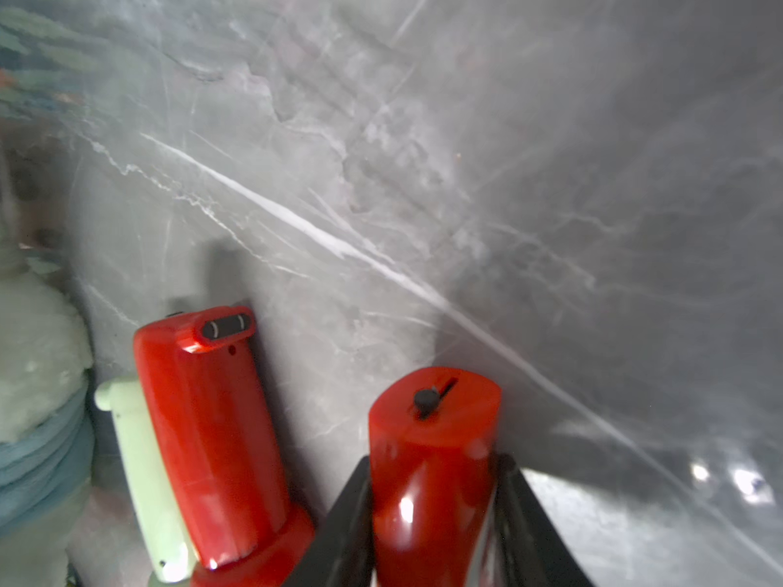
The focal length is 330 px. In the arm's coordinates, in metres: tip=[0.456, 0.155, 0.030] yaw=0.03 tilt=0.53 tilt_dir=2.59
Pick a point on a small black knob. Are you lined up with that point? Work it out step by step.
Small black knob: pixel (426, 398)
Spot straight below the gripper: (430, 473)
Offset right in the picture ~ 0.004 m
Offset up in the picture ~ 0.029 m
Picture right, in the arm's axes = (cos(yaw), sin(yaw)) = (cos(0.03), sin(0.03)) = (1.000, 0.030)
Picture up, in the arm's axes = (-sin(yaw), cos(yaw)) = (-0.030, 1.000)
Move = offset right * picture right + offset up * picture up = 0.004 * (1.000, 0.030) + 0.029 * (-0.030, 1.000) = (0.003, 0.029) m
Goal = tip + move = (0.456, 0.155) + (0.003, 0.029) = (0.459, 0.184) m
Distance to move = sqrt(0.003**2 + 0.029**2) = 0.029 m
Lined up (within 0.02 m)? 0.029 >= 0.02, so no
